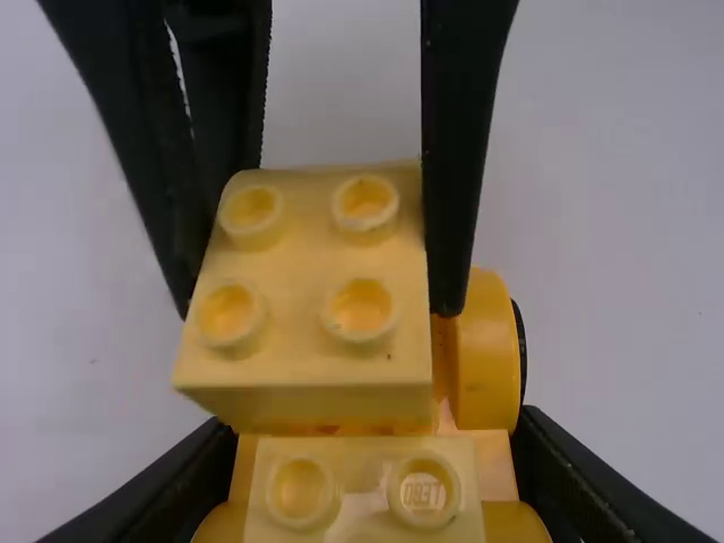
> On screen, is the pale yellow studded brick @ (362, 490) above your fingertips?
no
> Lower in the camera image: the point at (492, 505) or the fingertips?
the point at (492, 505)
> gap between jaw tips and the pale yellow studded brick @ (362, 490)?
~33 millimeters
